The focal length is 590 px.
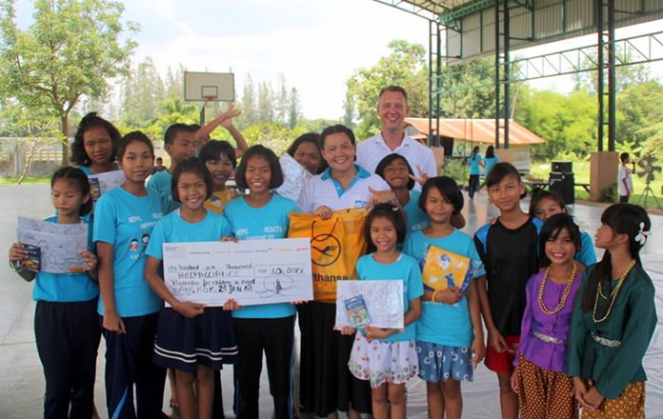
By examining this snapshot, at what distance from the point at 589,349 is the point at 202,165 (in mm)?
1956

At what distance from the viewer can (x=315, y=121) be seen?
75.8m

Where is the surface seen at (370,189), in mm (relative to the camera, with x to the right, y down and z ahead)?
(198, -100, 3027)

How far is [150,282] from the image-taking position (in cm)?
280

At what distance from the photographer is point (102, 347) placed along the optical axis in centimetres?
458

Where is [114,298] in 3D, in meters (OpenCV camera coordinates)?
(-1.03, 0.42, 2.79)

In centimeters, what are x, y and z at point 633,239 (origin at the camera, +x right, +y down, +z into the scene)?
(124, 12, 241)

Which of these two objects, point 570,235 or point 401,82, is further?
point 401,82

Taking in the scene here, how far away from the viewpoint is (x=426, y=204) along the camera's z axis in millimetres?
2891

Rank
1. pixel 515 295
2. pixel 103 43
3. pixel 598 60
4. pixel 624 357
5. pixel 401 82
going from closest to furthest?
pixel 624 357 → pixel 515 295 → pixel 598 60 → pixel 103 43 → pixel 401 82

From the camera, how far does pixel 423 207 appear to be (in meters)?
2.92

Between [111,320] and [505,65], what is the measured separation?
63.6 ft

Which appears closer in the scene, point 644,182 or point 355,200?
point 355,200

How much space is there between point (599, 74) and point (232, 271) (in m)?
15.2

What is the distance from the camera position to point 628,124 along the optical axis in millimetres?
38969

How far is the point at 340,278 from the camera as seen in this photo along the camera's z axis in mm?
2914

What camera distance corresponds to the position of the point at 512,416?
2.97 metres

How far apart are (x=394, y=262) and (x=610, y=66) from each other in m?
14.7

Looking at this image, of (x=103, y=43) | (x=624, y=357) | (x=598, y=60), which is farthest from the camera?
(x=103, y=43)

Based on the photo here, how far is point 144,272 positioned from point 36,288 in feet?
1.75

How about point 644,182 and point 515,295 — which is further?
point 644,182

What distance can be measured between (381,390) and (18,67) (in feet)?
89.7

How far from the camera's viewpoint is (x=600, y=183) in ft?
51.8
